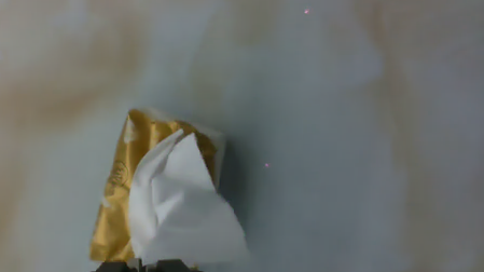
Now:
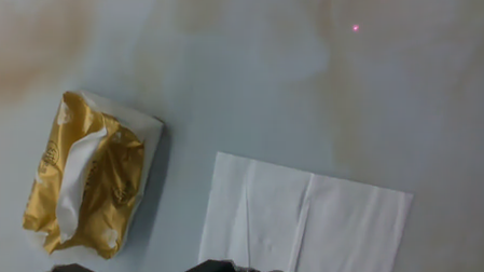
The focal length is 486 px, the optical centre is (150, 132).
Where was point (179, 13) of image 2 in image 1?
[233, 28]
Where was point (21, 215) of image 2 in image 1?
[87, 245]
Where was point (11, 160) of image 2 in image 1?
[70, 186]
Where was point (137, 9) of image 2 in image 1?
[191, 26]
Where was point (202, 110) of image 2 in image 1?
[261, 123]
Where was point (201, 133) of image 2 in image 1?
[261, 145]
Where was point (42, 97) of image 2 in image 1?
[99, 121]
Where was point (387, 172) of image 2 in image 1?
[440, 169]
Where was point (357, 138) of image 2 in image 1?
[411, 139]
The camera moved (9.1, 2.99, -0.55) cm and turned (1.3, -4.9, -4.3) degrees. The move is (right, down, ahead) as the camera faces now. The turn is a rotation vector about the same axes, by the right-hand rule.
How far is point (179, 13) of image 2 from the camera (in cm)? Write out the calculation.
Match in image 1: (233, 28)
Lens distortion: small
Corrected for the turn = (233, 28) rotated by (-1.3, 4.9, 4.3) degrees = (283, 46)
Disparity in x = 283 - 179 = 104 px
Pixels from centre = 283 - 150 = 133 px
Depth = (focal length * move right - pixels from centre * move ahead) / disparity = (486 * 9.1 - 133 * (-0.55)) / 104 = (4422.6 - (-73.15)) / 104 = 4495.75 / 104 = 43.2 cm
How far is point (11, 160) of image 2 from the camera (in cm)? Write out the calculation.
Match in image 1: (70, 186)
Lens distortion: small
Corrected for the turn = (70, 186) rotated by (-1.3, 4.9, 4.3) degrees = (108, 192)
Disparity in x = 108 - 11 = 97 px
Pixels from centre = 108 - 150 = -42 px
Depth = (focal length * move right - pixels from centre * move ahead) / disparity = (486 * 9.1 - (-42) * (-0.55)) / 97 = (4422.6 - 23.1) / 97 = 4399.5 / 97 = 45.4 cm
